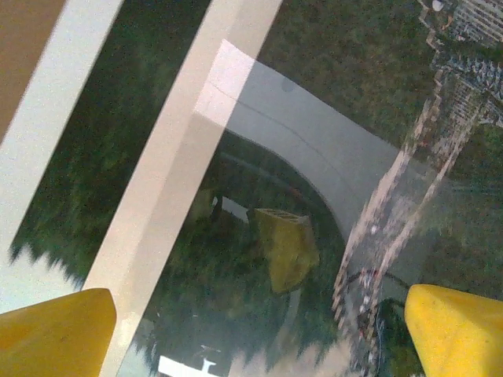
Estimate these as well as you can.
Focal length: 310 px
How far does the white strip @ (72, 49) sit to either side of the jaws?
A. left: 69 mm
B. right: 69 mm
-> A.
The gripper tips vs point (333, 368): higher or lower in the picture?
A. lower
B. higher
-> B.
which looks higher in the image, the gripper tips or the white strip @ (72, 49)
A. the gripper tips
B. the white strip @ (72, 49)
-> B.
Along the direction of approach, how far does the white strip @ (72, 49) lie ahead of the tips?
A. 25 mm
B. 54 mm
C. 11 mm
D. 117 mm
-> B.
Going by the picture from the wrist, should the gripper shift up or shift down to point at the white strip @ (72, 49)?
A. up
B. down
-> A.
